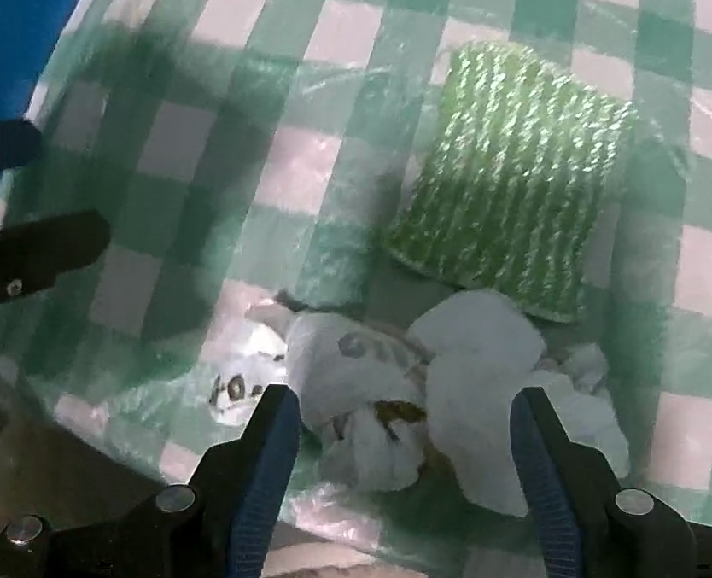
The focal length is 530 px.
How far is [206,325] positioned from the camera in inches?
8.10

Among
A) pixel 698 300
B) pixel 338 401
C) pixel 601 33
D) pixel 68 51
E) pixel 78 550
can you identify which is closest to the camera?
pixel 78 550

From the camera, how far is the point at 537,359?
156mm

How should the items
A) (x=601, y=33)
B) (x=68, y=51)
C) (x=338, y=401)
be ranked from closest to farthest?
(x=338, y=401) < (x=601, y=33) < (x=68, y=51)

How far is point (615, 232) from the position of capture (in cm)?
18.9

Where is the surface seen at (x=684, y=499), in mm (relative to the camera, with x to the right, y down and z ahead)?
(122, 82, 160)

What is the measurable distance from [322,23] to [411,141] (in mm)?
74

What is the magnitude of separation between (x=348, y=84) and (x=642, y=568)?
208 mm

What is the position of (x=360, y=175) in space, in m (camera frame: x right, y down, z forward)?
(0.002, -0.046, 0.211)

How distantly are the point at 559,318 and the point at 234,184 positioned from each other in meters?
0.142

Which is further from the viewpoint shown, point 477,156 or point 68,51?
point 68,51

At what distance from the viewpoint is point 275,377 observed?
0.537ft

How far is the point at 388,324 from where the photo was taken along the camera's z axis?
196mm

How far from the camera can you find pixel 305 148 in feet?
0.707

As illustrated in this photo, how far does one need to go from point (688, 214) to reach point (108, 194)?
0.829 feet

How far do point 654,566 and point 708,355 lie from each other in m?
0.150

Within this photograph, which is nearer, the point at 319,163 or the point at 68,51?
the point at 319,163

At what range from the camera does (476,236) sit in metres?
0.188

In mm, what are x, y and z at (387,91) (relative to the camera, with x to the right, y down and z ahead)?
(12, -84, 213)

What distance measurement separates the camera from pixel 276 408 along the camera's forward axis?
0.108 metres

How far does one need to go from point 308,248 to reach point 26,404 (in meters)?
0.152

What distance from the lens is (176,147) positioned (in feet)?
0.723

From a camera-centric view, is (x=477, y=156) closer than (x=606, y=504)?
No
